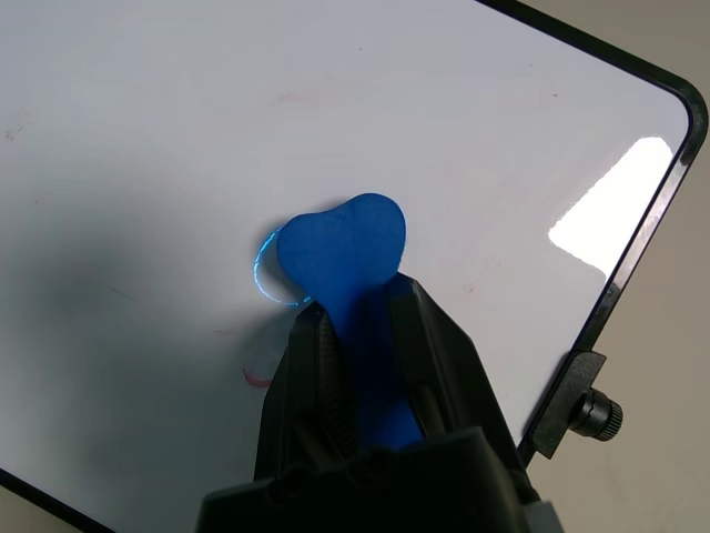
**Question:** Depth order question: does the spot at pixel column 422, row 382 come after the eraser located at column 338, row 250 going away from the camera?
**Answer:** no

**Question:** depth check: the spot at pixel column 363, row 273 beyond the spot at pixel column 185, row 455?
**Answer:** no

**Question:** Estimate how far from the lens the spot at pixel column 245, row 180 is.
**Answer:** about 5.8 inches

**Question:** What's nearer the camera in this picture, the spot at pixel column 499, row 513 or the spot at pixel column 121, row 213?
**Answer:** the spot at pixel column 499, row 513

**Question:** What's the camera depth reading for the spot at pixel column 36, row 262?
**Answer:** about 5.9 inches

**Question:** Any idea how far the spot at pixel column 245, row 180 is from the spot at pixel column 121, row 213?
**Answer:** about 1.8 inches

